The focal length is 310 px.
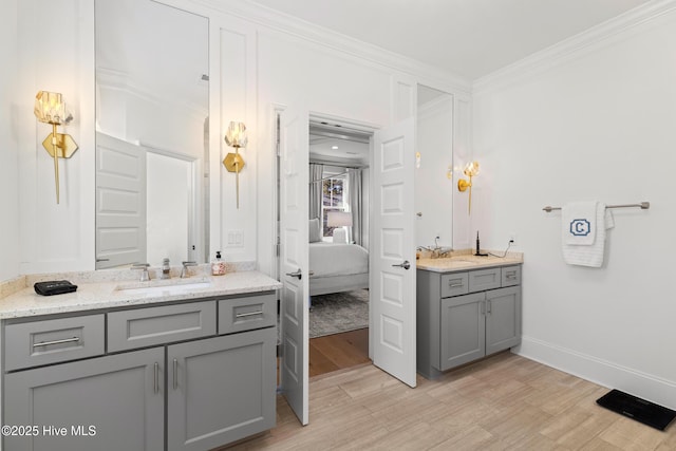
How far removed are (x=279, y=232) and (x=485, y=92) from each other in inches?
111

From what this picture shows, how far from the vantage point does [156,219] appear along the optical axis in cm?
210

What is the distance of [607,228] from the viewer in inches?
101

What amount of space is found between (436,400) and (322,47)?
9.75 feet

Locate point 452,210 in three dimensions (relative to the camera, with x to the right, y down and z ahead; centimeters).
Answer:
(126, -16, 346)

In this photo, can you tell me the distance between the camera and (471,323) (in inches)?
108

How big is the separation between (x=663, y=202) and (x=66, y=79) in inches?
160

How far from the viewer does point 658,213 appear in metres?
2.31

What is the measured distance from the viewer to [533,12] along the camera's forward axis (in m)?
2.40

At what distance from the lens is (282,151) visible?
235cm

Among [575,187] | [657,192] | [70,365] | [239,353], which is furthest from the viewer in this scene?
[575,187]

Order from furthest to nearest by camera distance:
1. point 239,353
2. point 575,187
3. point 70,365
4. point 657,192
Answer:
point 575,187, point 657,192, point 239,353, point 70,365

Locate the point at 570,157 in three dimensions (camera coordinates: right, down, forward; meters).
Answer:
(2.09, -0.61, 2.82)

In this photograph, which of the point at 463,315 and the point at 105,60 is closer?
the point at 105,60

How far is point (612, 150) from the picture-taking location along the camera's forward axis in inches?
101

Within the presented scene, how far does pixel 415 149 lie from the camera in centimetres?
243

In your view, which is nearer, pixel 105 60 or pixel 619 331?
pixel 105 60

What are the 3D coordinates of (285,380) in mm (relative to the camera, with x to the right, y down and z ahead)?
(-395, 1173, 2369)

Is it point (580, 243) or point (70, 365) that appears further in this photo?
point (580, 243)

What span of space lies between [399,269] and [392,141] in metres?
1.09

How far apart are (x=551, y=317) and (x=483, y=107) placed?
230 cm

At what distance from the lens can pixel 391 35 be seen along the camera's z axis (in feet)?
8.89

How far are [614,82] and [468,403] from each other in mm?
2803
